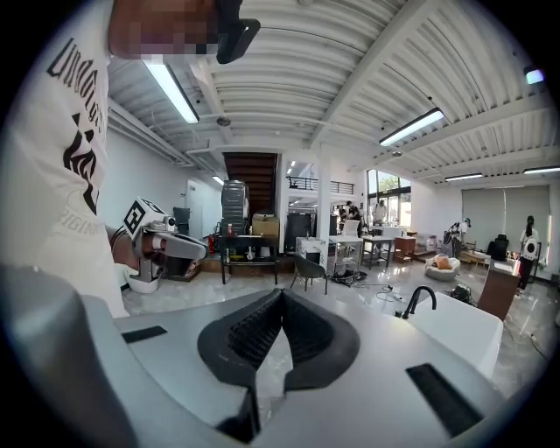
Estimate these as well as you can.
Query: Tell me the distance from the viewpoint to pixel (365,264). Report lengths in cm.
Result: about 319.5cm
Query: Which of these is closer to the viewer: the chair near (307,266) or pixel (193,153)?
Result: the chair near (307,266)
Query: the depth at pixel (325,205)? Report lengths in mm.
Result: about 2780mm
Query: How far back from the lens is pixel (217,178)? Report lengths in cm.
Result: about 422.0cm
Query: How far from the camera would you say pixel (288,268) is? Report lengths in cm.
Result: about 280.6cm
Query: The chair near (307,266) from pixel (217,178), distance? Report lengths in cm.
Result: about 421.9cm
